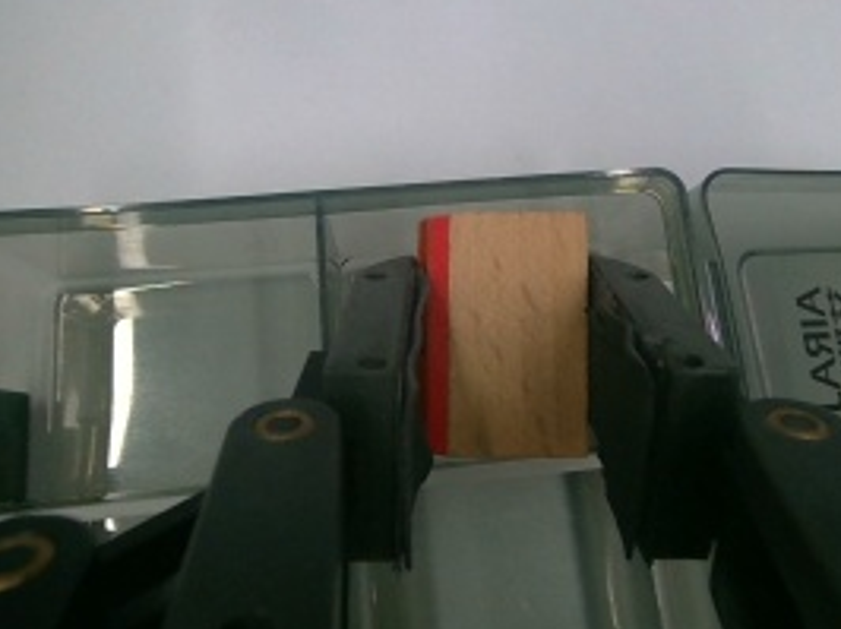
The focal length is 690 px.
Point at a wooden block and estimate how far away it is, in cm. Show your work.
Position in the image: (504, 260)
Edges: (504, 213), (504, 456)
Size in the image = 456 - 213 = 243 px
Real size ≈ 3.0 cm
Distance = focal length * real size / size in the image = 690 * 3.0 / 243 = 8.5 cm
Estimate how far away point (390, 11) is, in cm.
17.5
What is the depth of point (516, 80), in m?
0.173
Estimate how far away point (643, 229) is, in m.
0.128
